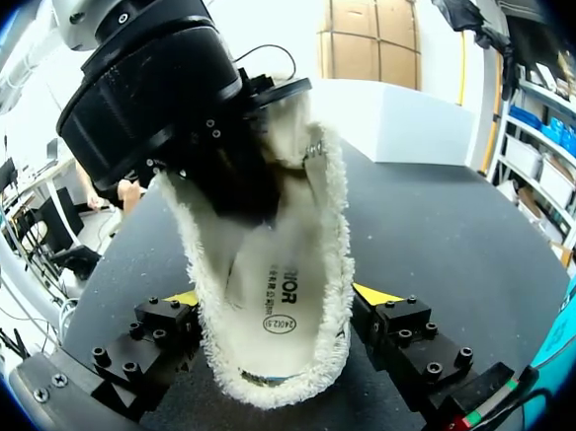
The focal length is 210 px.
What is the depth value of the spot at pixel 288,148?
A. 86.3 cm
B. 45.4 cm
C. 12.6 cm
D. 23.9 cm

C.

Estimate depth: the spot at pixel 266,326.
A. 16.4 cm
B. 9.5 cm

B.

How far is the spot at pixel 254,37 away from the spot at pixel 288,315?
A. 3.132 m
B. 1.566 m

B.

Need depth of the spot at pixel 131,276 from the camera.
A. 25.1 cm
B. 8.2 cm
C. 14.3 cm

C.

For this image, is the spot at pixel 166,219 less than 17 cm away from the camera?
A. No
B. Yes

A.

